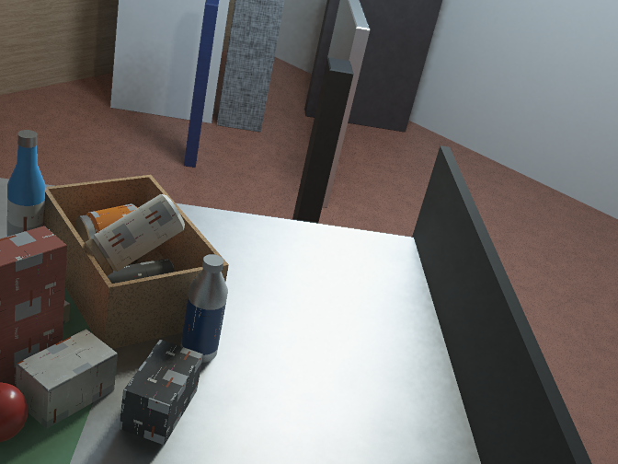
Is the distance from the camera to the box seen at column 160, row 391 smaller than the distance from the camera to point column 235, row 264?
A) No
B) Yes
B) Yes

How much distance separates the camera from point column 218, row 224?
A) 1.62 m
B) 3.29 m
A) 1.62 m

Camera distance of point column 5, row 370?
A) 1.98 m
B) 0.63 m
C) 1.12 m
C) 1.12 m

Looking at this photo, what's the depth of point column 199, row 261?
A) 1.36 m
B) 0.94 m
A) 1.36 m

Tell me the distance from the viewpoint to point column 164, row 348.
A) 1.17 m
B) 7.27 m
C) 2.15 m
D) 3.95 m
A) 1.17 m

